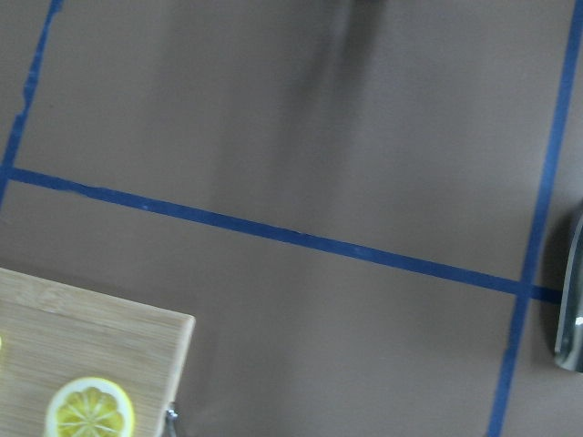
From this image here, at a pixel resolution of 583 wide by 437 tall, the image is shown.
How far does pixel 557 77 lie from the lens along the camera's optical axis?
12.75 inches

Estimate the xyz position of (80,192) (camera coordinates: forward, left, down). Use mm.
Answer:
(321, 161, -19)

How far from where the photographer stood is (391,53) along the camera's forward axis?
0.33 m

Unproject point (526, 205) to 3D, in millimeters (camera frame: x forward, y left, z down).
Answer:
(316, -175, -9)

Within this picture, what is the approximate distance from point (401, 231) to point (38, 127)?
0.950 feet

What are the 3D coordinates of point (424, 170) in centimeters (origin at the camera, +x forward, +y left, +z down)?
(31.9, -10.0, -3.5)

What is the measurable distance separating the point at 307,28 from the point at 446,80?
4.54 inches

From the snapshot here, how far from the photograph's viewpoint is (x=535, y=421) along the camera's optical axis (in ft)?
0.99

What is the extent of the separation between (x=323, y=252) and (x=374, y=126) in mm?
104

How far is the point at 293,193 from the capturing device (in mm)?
319

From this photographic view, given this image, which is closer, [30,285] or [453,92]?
[30,285]

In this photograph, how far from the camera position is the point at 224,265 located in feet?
1.03

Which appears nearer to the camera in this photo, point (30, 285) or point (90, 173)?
point (30, 285)

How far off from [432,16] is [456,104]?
72mm

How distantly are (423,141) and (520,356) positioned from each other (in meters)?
0.17

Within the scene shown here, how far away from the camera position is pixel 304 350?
310 mm

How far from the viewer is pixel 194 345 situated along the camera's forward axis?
12.21 inches

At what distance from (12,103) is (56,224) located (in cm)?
10.3

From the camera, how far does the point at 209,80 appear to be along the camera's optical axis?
32.7 centimetres

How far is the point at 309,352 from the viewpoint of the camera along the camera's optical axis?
0.31 metres
